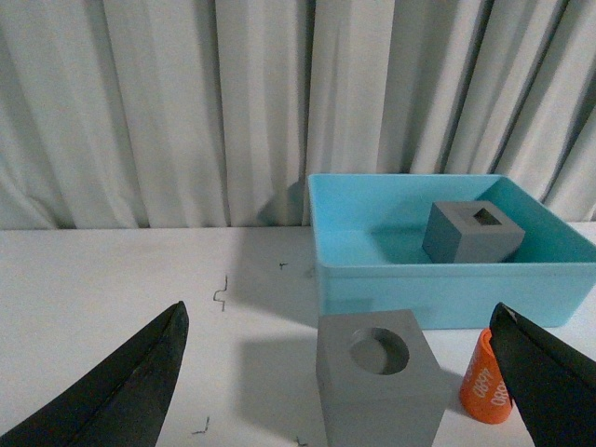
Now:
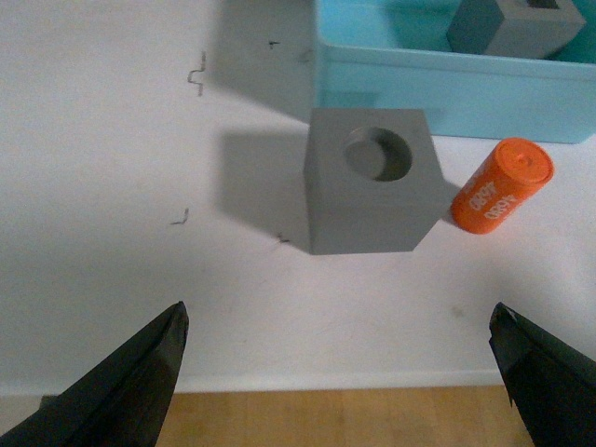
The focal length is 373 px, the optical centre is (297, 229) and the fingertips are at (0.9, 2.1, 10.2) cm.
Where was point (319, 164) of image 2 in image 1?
[329, 364]
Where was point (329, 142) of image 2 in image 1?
[335, 344]
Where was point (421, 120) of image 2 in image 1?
[411, 318]
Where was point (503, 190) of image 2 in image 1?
[498, 375]
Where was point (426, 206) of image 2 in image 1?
[429, 396]
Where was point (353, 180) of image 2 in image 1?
[360, 376]
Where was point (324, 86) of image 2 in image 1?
[327, 297]
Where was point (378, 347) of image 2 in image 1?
out of view
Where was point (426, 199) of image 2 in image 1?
[427, 389]
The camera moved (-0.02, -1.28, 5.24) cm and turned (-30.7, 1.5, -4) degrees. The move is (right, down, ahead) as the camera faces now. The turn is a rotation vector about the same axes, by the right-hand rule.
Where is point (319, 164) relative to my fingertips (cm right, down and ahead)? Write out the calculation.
In image 1: (329, 364)
Lens distortion: small
Corrected for the turn = (329, 364) rotated by (30.7, -1.5, 4) degrees = (316, 159)
Shift in y = 159 - 164 = -5 px, too small to triangulate
Depth by eye ≈ 26.1 cm
Right of the camera = (x - centre x) × depth / focal length = (319 - 297) × 26.1 / 373 = 1.5 cm
Down from the camera = (y - centre y) × depth / focal length = (164 - 229) × 26.1 / 373 = -4.5 cm
Offset = (right, down, depth) - fingertips = (1.5, -4.5, 26.1) - (0.9, 2.1, 10.2) = (0.6, -6.6, 15.9) cm
Between the fingers? no
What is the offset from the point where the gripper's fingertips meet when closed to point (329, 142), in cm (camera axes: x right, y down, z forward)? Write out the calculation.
In image 1: (335, 344)
Lens distortion: small
Corrected for the turn = (335, 344) rotated by (30.7, -1.5, 4) degrees = (323, 141)
Shift in x = 323 - 329 = -6 px, too small to triangulate
Depth by eye ≈ 27.1 cm
Right of the camera = (x - centre x) × depth / focal length = (329 - 297) × 27.1 / 373 = 2.3 cm
Down from the camera = (y - centre y) × depth / focal length = (142 - 229) × 27.1 / 373 = -6.3 cm
Offset = (right, down, depth) - fingertips = (2.3, -6.3, 27.1) - (0.9, 2.1, 10.2) = (1.4, -8.4, 16.9) cm
Between the fingers? no
